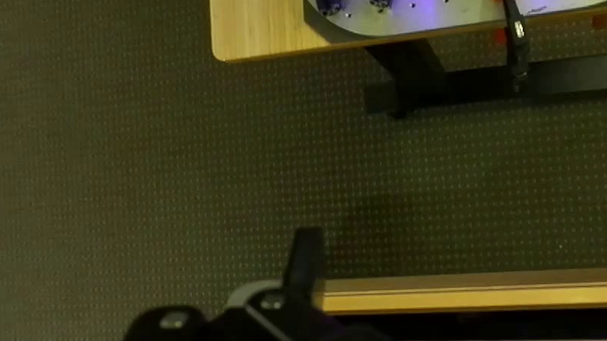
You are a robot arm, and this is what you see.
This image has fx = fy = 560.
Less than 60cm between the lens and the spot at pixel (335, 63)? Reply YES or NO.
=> NO
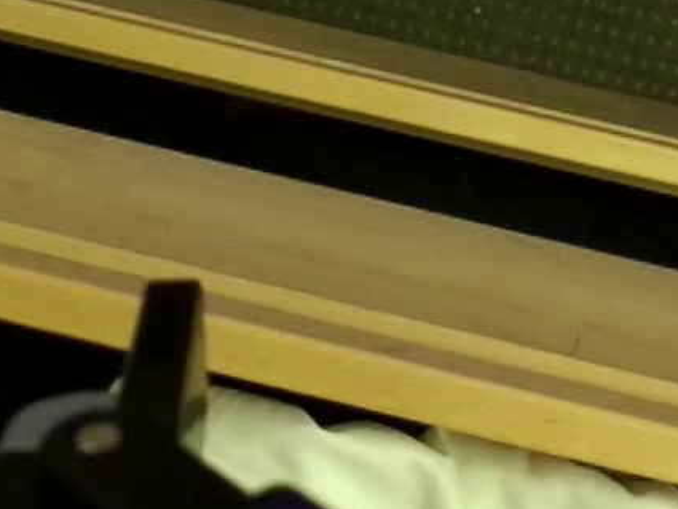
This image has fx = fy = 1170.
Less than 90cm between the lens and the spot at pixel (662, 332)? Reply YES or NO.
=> YES
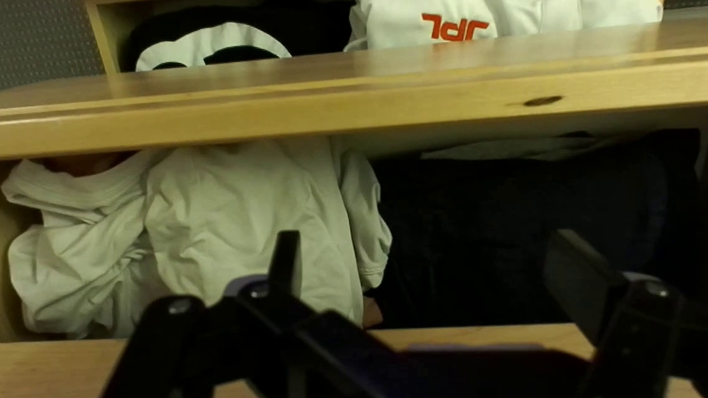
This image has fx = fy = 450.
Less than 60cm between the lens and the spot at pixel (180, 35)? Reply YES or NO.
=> YES
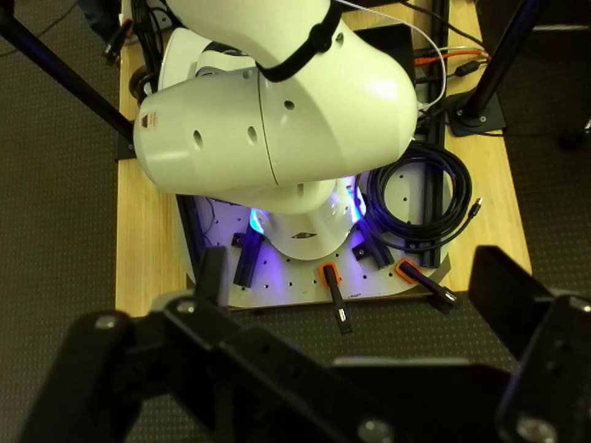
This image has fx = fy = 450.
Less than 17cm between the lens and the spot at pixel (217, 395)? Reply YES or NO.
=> YES
